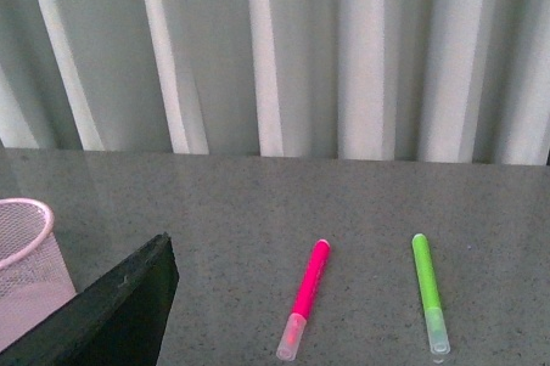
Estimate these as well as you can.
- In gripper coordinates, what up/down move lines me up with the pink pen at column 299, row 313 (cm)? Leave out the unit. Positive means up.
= -26.2
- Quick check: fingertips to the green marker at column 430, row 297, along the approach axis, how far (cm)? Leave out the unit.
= 22.4
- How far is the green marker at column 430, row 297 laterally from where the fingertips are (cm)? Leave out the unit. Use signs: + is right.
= 8.2
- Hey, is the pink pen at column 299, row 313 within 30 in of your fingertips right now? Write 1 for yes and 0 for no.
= 1
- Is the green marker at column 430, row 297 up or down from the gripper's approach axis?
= down
